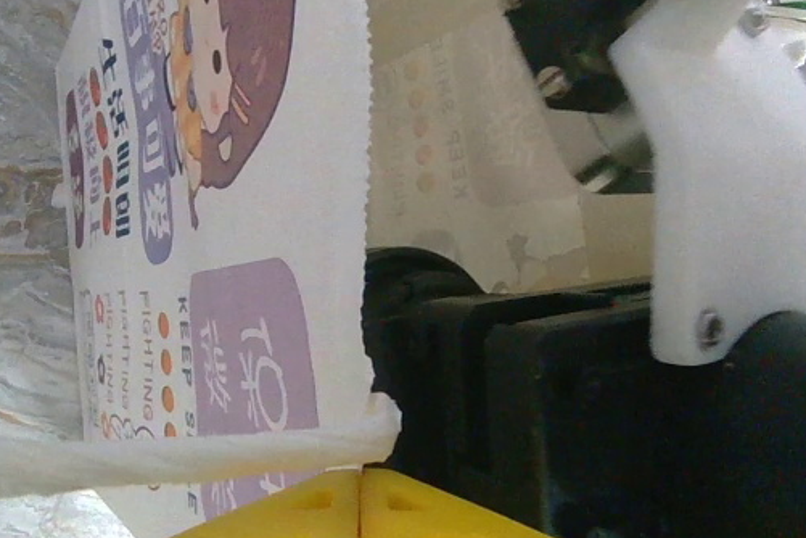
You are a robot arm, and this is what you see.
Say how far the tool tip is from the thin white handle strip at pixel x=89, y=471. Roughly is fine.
4 cm
